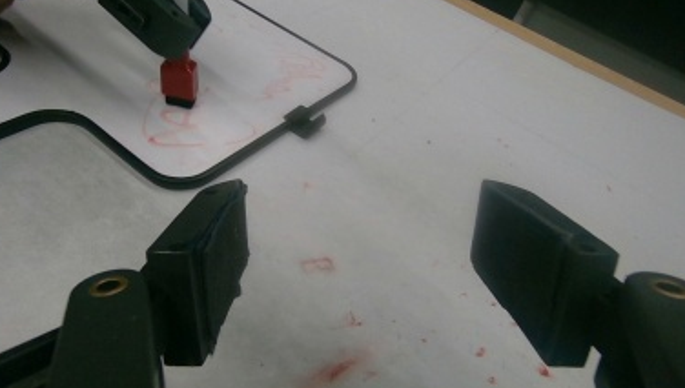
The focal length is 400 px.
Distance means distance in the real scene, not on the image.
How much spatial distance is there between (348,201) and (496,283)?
110 millimetres

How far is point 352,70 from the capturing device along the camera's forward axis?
276mm

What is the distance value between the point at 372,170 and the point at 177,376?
13.6 centimetres

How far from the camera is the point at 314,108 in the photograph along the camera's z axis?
23.6 cm

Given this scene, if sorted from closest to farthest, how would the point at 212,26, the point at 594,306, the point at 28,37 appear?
the point at 594,306 → the point at 28,37 → the point at 212,26

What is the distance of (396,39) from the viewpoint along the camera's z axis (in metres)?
0.33

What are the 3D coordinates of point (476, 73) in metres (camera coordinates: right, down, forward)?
(0.108, -0.097, 0.324)

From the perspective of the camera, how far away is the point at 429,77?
11.88 inches

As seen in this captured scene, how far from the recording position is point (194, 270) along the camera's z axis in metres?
0.07

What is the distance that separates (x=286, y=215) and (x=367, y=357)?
7.2 centimetres

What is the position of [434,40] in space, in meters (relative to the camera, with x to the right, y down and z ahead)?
(0.080, -0.133, 0.347)

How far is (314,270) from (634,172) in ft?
0.82

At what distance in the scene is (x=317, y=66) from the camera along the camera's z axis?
0.27 meters

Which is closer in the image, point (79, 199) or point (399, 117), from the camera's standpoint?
point (79, 199)

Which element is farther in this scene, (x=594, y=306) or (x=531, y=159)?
(x=531, y=159)

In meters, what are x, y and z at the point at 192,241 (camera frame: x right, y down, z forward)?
(-0.027, 0.009, 0.071)

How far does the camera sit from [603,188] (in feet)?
0.85

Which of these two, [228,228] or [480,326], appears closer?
[228,228]

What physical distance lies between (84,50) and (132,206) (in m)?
0.12

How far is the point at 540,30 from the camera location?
1483 millimetres

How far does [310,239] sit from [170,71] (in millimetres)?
112

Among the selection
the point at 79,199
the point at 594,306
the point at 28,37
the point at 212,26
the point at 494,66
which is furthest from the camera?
the point at 494,66

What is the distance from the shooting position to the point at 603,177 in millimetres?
268
